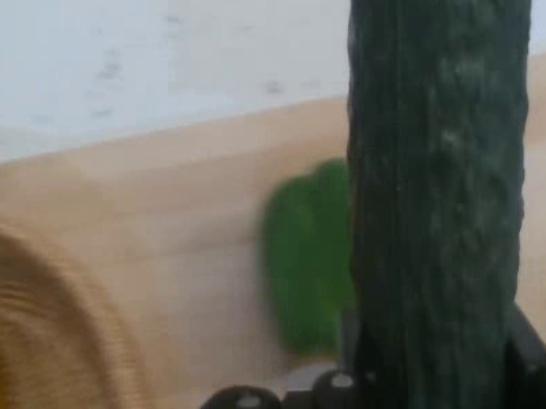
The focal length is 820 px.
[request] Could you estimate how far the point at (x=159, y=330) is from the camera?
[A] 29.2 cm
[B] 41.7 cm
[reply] B
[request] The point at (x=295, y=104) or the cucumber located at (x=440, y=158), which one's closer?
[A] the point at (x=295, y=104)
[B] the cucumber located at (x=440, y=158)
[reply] B
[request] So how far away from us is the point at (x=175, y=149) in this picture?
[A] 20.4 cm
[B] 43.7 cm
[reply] B
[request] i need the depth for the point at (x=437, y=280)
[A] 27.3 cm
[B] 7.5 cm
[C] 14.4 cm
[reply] C
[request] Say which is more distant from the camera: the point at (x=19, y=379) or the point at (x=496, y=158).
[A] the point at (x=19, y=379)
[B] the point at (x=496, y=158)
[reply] A
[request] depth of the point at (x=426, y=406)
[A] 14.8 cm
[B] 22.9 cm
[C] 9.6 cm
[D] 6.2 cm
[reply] A
